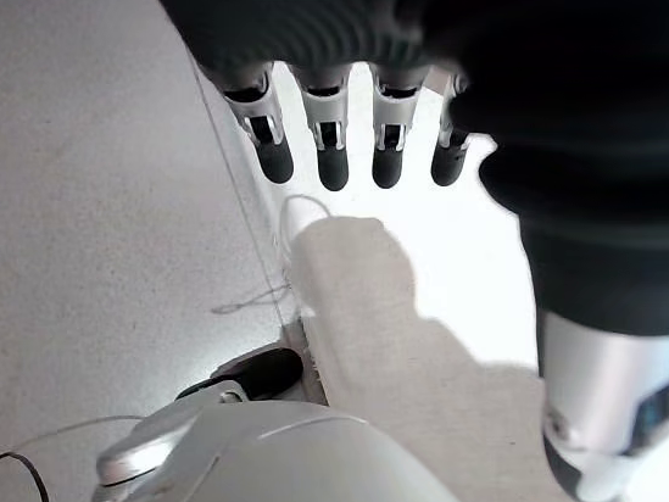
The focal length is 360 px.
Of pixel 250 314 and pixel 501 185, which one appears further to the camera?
pixel 250 314

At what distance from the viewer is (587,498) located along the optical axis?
9.2 cm

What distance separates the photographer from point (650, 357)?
60 millimetres

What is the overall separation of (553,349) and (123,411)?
0.66m

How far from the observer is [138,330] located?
590 millimetres

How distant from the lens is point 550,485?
22.4 cm

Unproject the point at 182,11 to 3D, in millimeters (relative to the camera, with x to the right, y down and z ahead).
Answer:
(-28, -43, 67)

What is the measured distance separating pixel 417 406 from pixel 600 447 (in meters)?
0.23

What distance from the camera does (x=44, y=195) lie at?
628 mm

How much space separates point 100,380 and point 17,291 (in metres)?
0.20

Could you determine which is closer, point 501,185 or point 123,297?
point 501,185

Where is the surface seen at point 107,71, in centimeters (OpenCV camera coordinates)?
(-41.2, -32.7, 67.4)

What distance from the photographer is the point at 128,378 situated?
0.57 m

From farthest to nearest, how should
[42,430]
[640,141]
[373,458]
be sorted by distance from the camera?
[42,430], [373,458], [640,141]

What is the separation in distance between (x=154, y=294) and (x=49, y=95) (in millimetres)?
418

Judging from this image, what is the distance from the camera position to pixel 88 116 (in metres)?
0.66

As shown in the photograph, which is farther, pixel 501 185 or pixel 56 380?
pixel 56 380

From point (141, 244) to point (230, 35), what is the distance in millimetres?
627

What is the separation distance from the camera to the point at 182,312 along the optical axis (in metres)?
0.60

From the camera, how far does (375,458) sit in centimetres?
11.3

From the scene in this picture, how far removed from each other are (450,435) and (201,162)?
1.887 feet

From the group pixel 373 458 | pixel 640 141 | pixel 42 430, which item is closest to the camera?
pixel 640 141

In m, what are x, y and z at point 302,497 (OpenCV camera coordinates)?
(-0.008, 0.067, 0.096)
